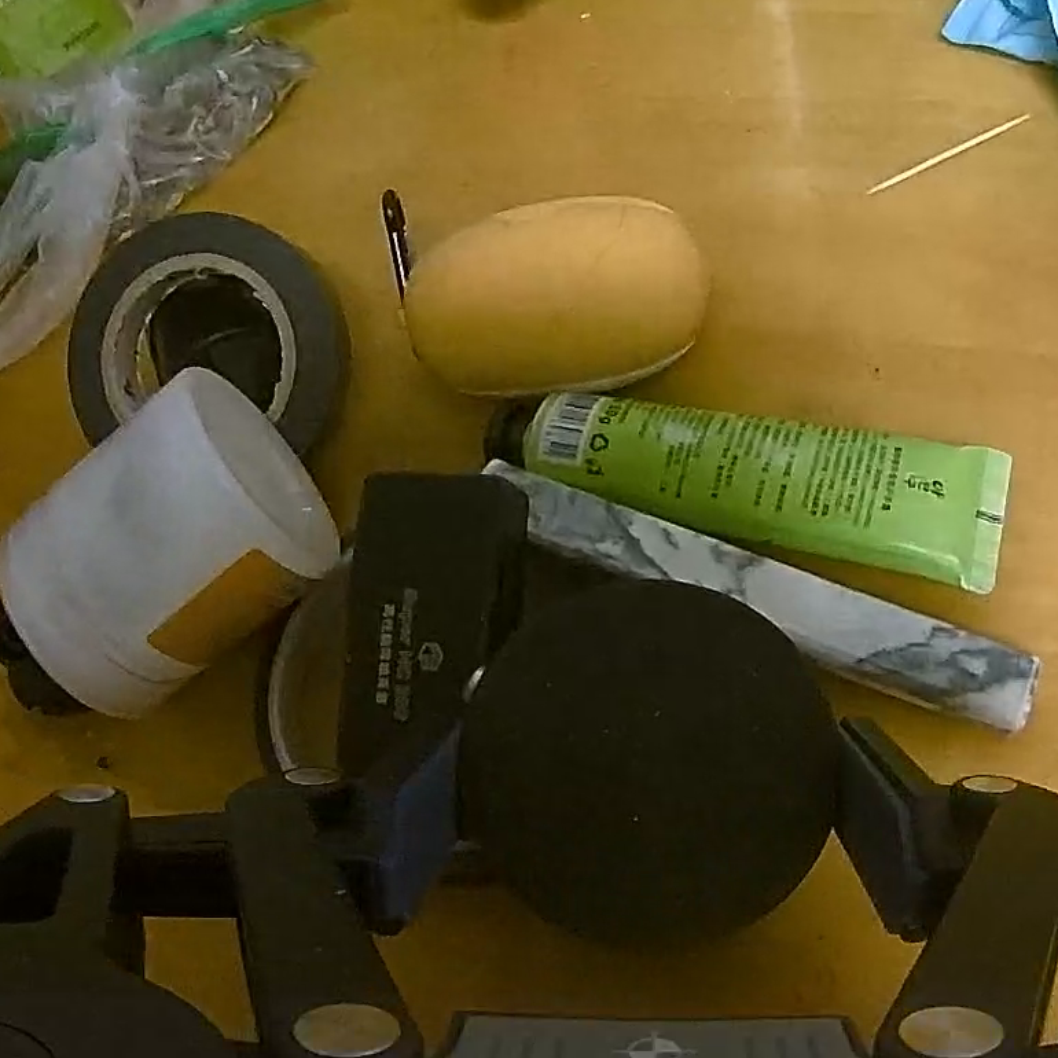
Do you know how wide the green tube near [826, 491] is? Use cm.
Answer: 2.6 cm
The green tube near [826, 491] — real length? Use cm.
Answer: 11.0 cm
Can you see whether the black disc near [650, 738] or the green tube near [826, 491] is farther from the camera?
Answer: the green tube
